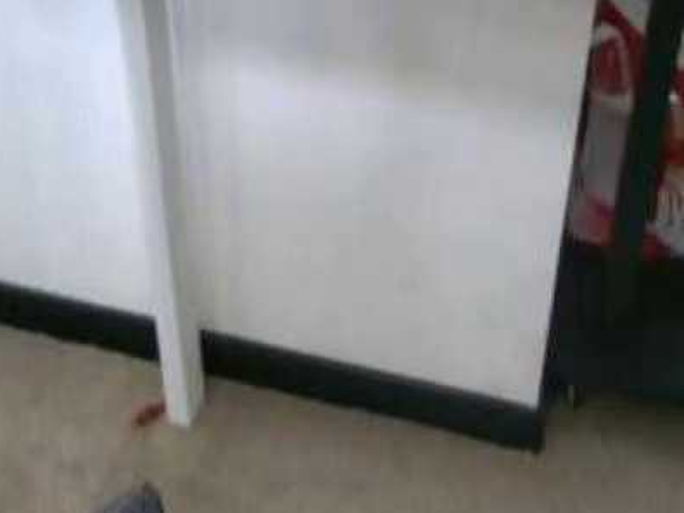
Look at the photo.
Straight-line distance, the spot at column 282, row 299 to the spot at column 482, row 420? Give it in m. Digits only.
0.269
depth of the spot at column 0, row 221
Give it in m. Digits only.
1.105
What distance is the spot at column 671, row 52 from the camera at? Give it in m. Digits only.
0.930
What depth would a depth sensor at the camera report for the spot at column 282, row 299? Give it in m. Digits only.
1.036
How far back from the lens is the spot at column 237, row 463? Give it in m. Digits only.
0.986
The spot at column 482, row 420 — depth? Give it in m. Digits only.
1.018
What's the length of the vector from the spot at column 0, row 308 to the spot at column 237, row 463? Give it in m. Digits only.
0.380
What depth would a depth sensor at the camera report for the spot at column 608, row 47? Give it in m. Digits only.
1.036
